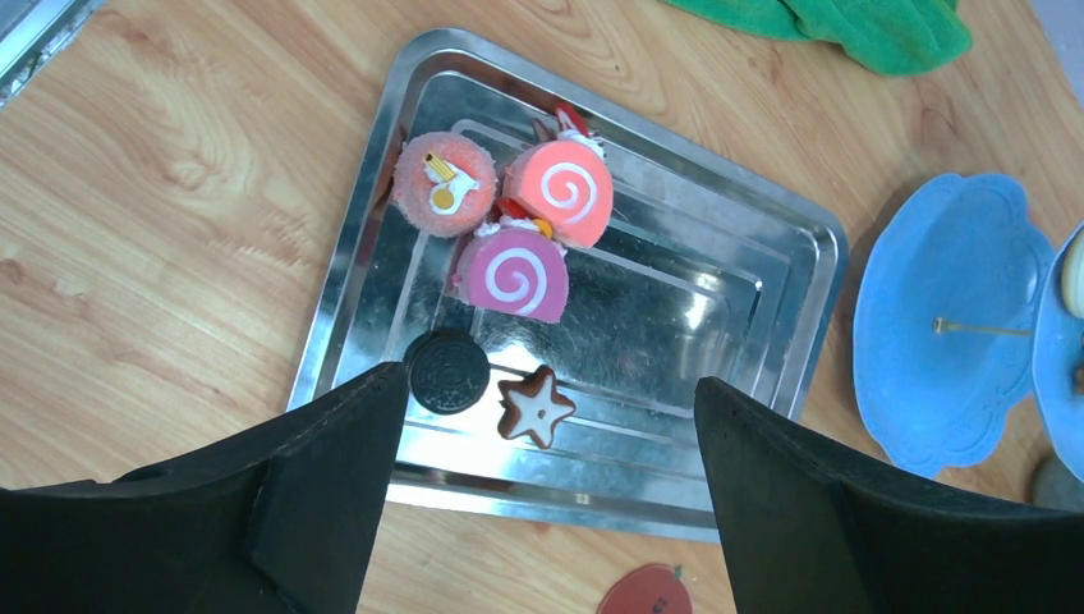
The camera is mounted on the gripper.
Check whether the pink roll at [509, 271] measures more than 3 cm from side to side. Format: JSON
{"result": true}
I need to know which of the steel tray at [706, 280] and the black disc at [449, 363] is farther from the camera. Format: JSON
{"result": "steel tray"}
Please tell me the depth of the pink roll at [509, 271] as seen from the camera. In cm, please. No need to be exact. Format: JSON
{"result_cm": 29}
how far apart the pink roll at [509, 271] and the black disc at [449, 363]
In cm, please. No need to be exact. Format: JSON
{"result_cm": 6}
